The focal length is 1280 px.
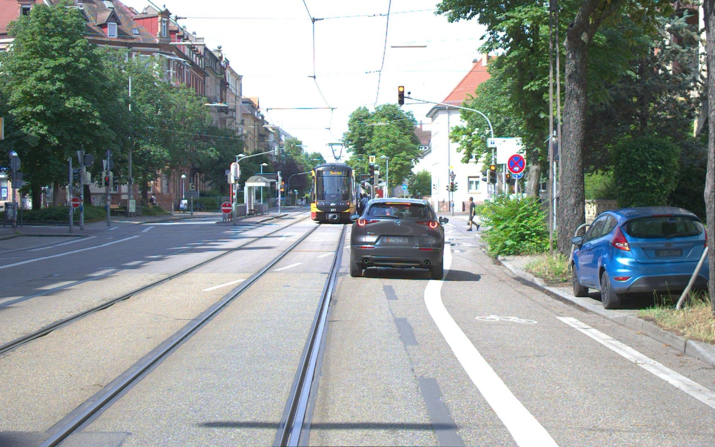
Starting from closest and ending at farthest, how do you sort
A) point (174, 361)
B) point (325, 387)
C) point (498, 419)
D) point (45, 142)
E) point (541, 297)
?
point (498, 419)
point (325, 387)
point (174, 361)
point (541, 297)
point (45, 142)

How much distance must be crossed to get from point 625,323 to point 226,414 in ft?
30.1

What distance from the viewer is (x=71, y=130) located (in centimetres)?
7675

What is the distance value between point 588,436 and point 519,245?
1058 inches

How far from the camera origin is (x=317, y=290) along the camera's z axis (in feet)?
68.7

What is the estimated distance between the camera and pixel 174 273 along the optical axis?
25.4 meters

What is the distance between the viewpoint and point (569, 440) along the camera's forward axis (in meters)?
8.22

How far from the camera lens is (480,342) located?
13.7 meters

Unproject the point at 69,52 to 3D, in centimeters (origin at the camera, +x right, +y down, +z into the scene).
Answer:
(-1727, -996, 7704)

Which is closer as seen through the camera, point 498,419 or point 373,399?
point 498,419

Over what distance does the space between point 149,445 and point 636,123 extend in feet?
118

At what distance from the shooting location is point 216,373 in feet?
36.3

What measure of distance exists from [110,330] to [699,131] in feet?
98.1

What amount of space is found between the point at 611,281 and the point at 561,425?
9832mm

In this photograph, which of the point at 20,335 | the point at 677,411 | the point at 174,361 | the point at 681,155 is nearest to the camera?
the point at 677,411

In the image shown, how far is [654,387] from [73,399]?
16.0 feet

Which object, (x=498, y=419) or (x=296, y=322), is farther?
(x=296, y=322)

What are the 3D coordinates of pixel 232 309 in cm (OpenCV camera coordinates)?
(-169, 124, 1762)

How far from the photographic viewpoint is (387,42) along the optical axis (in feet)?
197

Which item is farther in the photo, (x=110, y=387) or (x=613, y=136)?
(x=613, y=136)

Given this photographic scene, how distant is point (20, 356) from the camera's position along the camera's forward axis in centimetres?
1222

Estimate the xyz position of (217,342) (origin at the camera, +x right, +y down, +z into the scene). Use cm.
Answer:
(-143, 128, 1329)

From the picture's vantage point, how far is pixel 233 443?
790 cm
